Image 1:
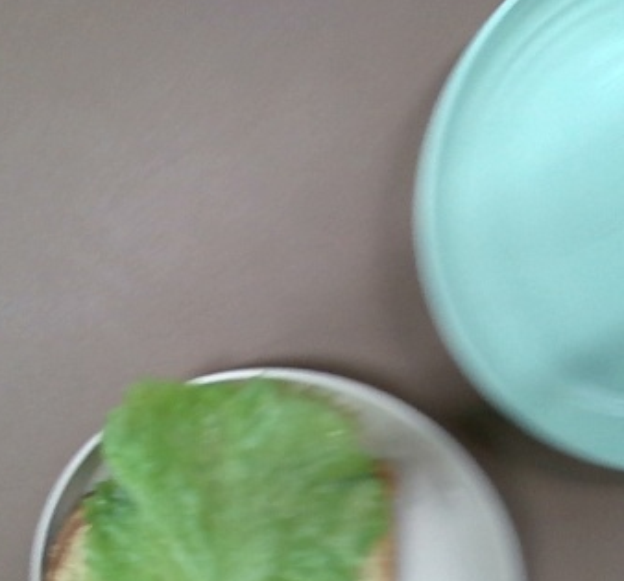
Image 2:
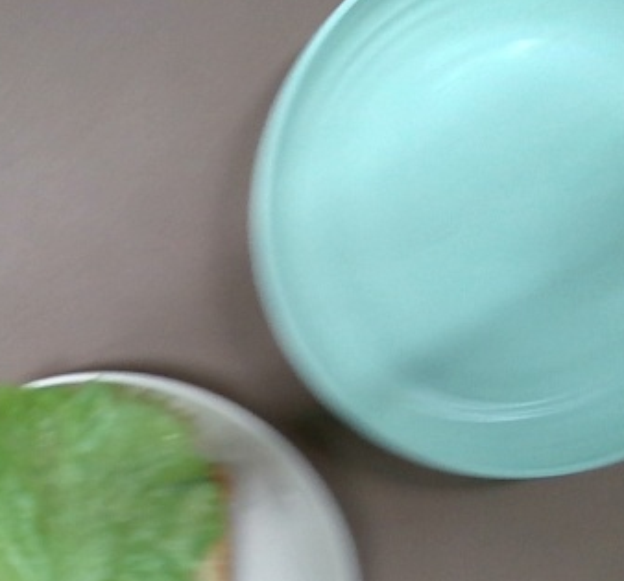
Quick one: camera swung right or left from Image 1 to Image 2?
right
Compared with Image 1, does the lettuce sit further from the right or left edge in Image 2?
right
